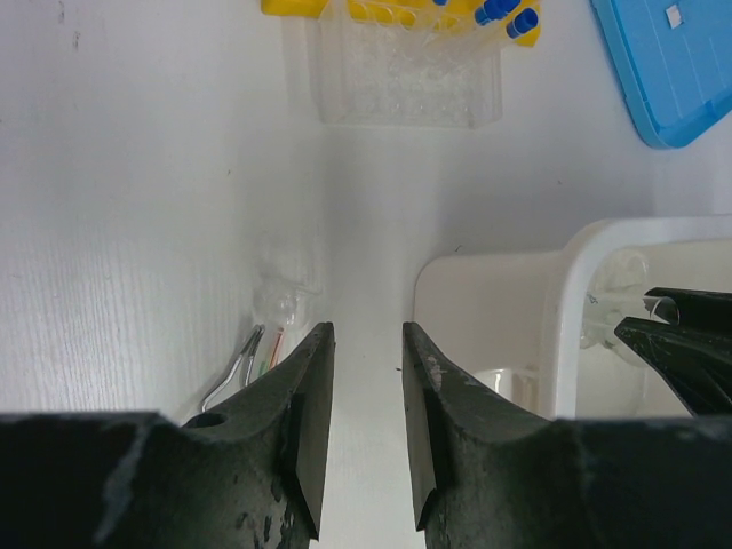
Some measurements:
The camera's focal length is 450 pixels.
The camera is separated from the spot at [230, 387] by 30.8 centimeters.
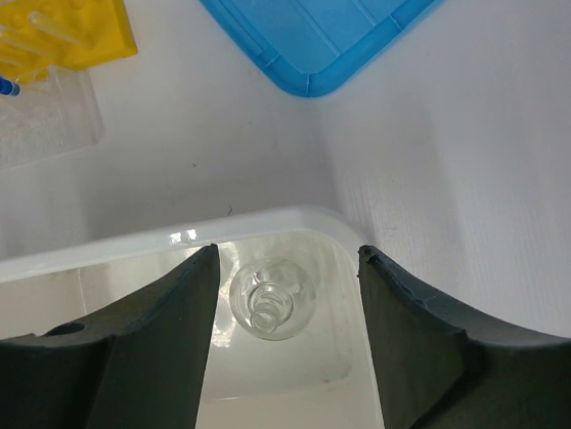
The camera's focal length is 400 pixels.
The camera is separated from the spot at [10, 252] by 43.5 centimeters.
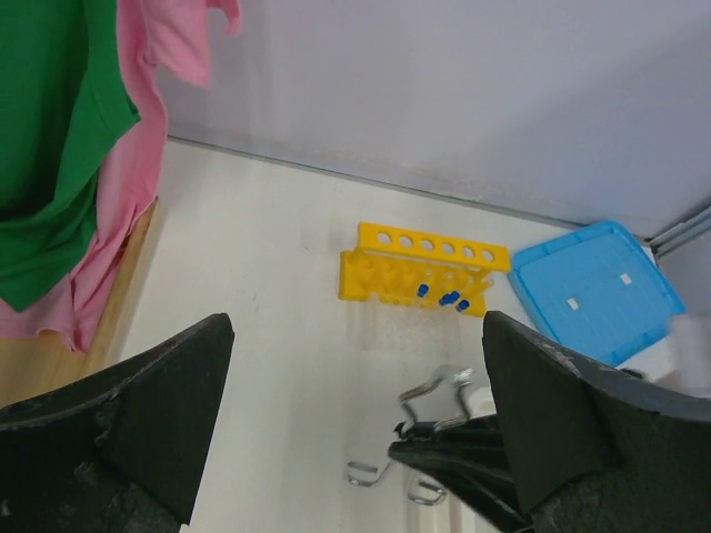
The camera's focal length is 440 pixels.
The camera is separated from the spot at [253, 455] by 50.0 centimeters.
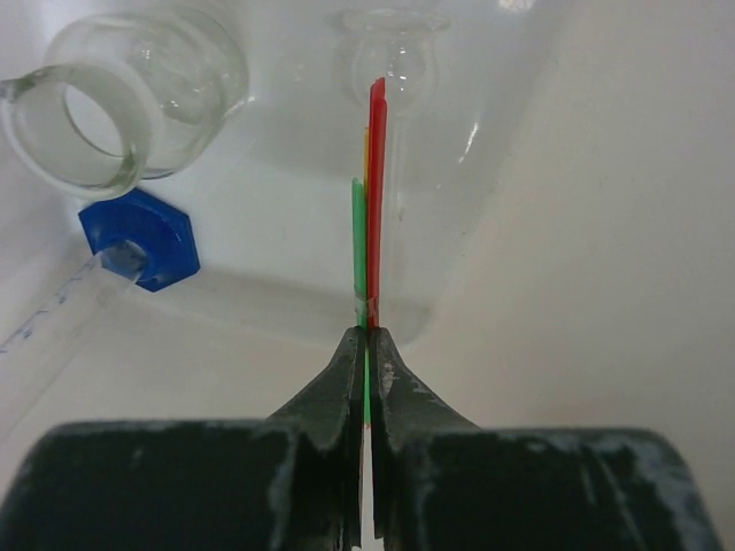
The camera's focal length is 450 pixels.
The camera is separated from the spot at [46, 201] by 19.5 centimeters.
